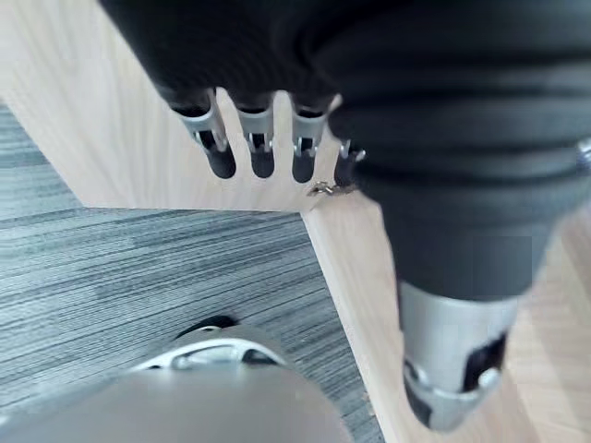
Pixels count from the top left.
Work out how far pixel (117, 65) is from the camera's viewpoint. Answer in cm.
21.9 cm
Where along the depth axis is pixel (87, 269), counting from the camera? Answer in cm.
48.3 cm
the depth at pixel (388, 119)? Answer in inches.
1.9 in
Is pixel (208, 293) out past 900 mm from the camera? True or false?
false
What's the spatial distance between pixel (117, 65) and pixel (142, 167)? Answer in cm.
16.4 cm
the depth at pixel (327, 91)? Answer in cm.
7.3 cm
